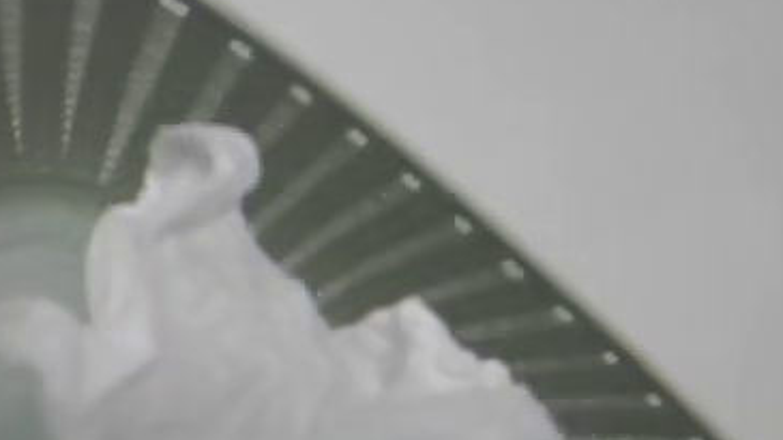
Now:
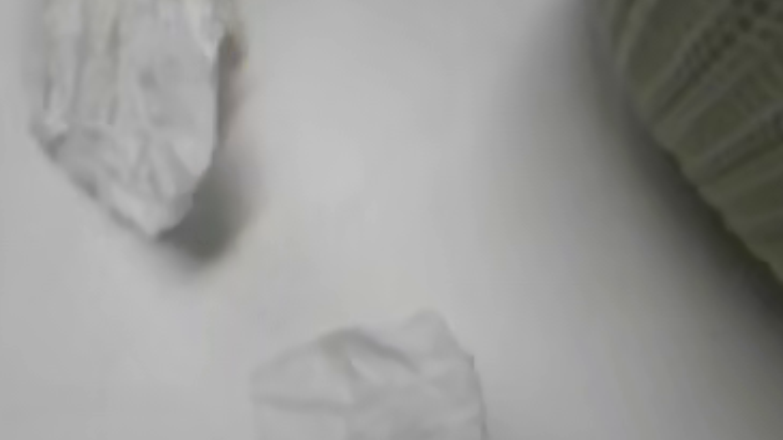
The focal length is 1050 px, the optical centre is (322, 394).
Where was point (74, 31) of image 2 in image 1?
out of view
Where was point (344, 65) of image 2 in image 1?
out of view
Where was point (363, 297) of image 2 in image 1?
out of view
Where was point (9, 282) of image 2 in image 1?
out of view
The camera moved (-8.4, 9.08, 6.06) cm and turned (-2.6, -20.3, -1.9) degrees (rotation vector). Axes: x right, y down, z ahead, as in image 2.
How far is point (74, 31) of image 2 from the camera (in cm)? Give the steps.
Same point in image 1: out of view, so can't triangulate
Depth by eye ~ 18.5 cm
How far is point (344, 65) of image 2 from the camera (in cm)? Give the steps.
Same point in image 1: out of view, so can't triangulate
Depth by eye ~ 18.6 cm
